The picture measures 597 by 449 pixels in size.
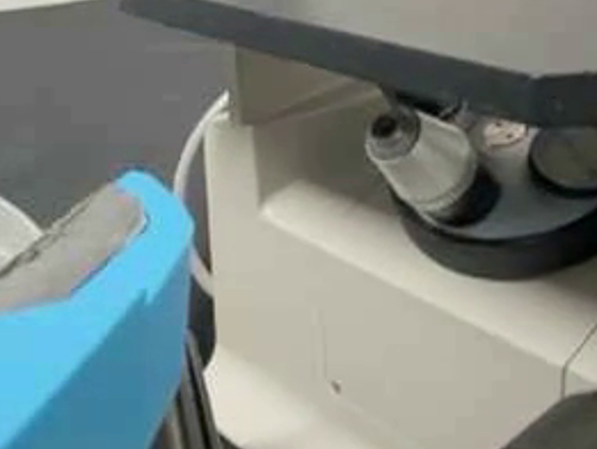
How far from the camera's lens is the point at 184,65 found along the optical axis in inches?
36.15

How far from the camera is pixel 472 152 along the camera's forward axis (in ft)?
0.97

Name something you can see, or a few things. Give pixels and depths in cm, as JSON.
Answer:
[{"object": "black stage", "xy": [511, 3], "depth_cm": 25.6}]

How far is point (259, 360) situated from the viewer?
0.41m

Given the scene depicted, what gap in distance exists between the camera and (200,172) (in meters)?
0.50

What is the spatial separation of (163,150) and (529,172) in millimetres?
456

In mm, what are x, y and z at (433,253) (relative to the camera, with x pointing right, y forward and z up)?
(41, 322, -8)

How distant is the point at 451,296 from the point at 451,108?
57mm

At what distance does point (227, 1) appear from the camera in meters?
0.28

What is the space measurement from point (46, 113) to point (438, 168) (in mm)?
598

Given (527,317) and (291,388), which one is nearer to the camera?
(527,317)

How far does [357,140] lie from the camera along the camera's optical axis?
1.286 feet

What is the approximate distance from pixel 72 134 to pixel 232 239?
1.372 feet

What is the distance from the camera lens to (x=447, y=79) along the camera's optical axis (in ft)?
0.74

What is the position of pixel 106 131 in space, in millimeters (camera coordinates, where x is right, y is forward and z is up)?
(-151, 776, 72)

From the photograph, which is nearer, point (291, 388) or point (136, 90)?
point (291, 388)

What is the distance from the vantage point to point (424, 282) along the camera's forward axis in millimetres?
323

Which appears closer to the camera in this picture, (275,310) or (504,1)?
(504,1)
